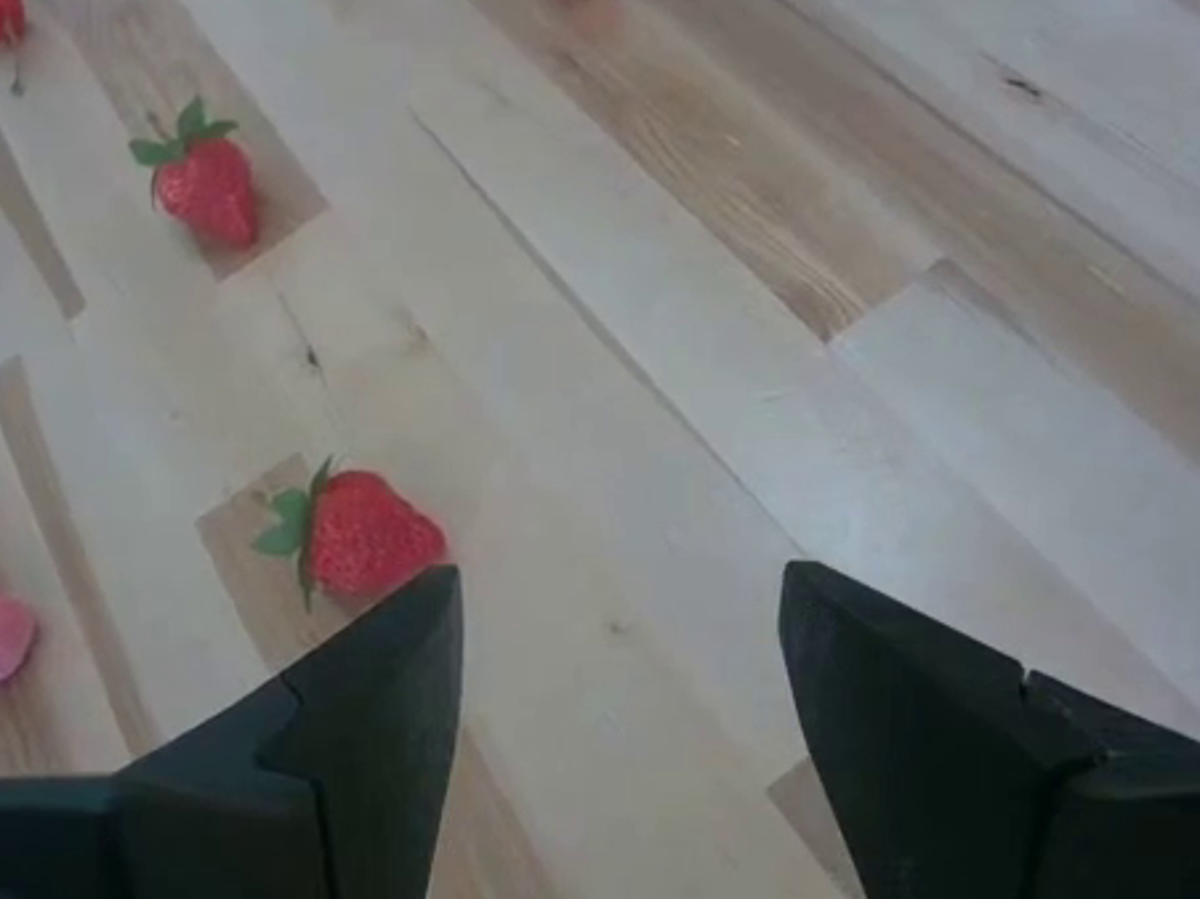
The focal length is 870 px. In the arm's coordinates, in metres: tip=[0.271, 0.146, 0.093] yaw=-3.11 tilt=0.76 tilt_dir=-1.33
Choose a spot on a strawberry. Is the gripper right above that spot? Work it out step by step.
Strawberry: at (368, 527)
Where the gripper would land: (680, 692)
Gap right in the image ≈ -0.076 m
Gap up in the image ≈ 0.040 m
Image right, in the arm's axes = (cos(yaw), sin(yaw)) = (cos(-3.11), sin(-3.11)) = (-1.000, -0.032)
Image up, in the arm's axes = (-sin(yaw), cos(yaw)) = (0.032, -1.000)
Move = gap right × image right + gap up × image up = -0.076 × (-1.000, -0.032) + 0.040 × (0.032, -1.000) = (0.077, -0.038) m
Target = tip + move = (0.271, 0.146) + (0.077, -0.038) = (0.348, 0.108) m
Length of the move = √(0.077² + (-0.038)²) = 0.086 m
Lined up (within 0.02 m)? 0.086 ≥ 0.02, so no
